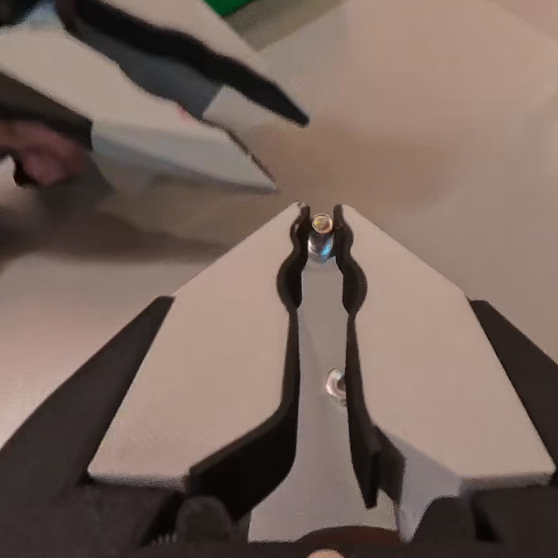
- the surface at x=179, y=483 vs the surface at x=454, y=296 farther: surface at x=454, y=296
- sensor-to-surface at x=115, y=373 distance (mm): 82
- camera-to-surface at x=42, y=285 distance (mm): 250
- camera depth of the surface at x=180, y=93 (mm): 211
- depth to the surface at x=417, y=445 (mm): 67
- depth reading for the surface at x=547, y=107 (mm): 238
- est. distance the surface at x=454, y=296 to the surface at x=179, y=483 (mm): 61
